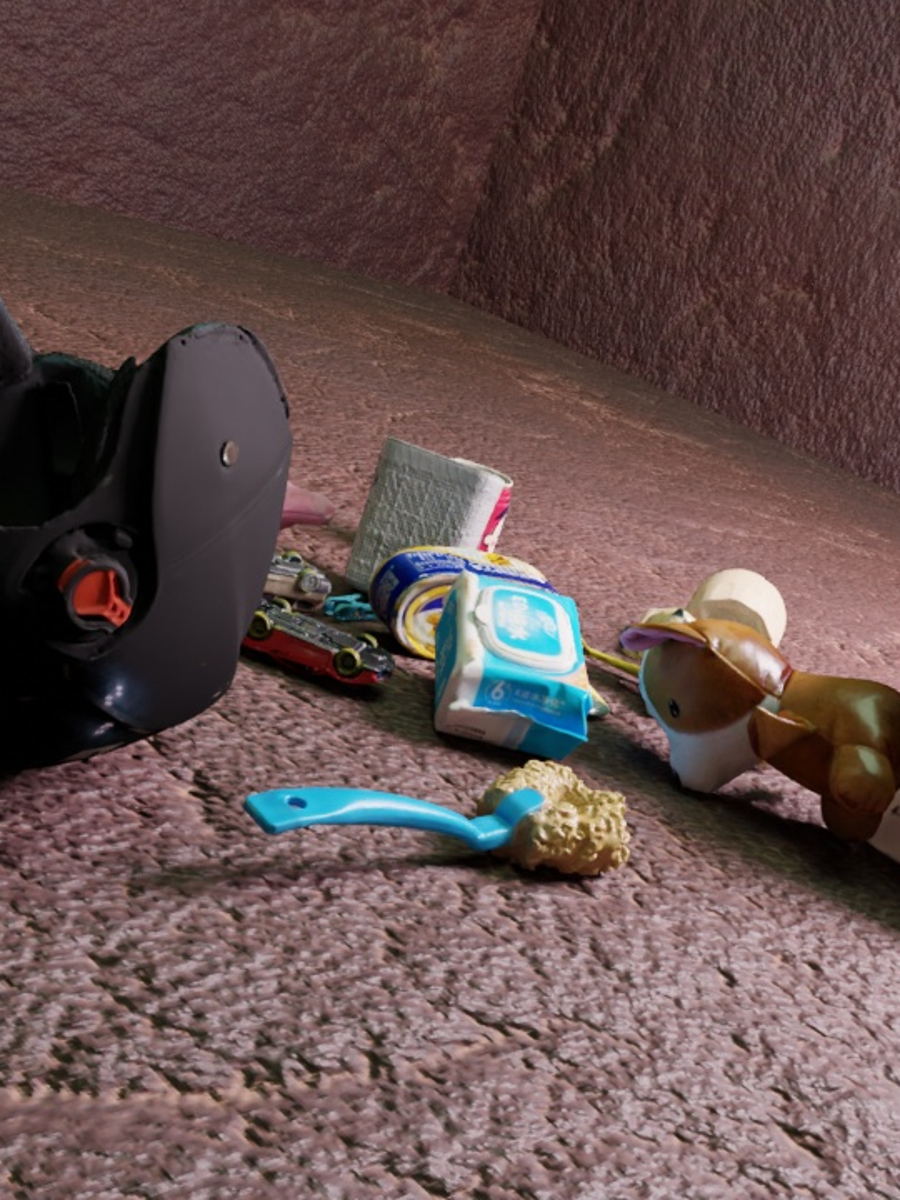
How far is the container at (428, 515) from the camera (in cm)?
115.2
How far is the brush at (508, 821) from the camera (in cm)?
76.7
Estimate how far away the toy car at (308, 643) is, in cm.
96.9
